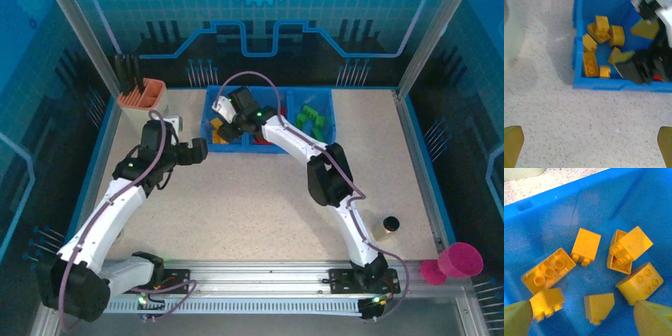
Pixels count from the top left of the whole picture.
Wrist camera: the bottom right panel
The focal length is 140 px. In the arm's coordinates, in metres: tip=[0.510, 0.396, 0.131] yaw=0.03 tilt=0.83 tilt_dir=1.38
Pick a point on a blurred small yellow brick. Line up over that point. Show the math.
Blurred small yellow brick: pixel (547, 302)
Where the gripper would land: (564, 307)
Gap right in the image ~ -0.023 m
Gap up in the image ~ 0.005 m
Image right, in the arm's axes = (cos(yaw), sin(yaw)) = (cos(0.03), sin(0.03)) = (1.000, 0.030)
Image up, in the arm's axes = (-sin(yaw), cos(yaw)) = (-0.030, 1.000)
Move = gap right * image right + gap up * image up = -0.023 * (1.000, 0.030) + 0.005 * (-0.030, 1.000) = (-0.023, 0.004) m
Target = tip + move = (0.510, 0.396) + (-0.023, 0.004) = (0.487, 0.400) m
Length of the move = sqrt((-0.023)**2 + 0.004**2) = 0.023 m
Lined up before moving (within 0.02 m)? 0.023 >= 0.02, so no
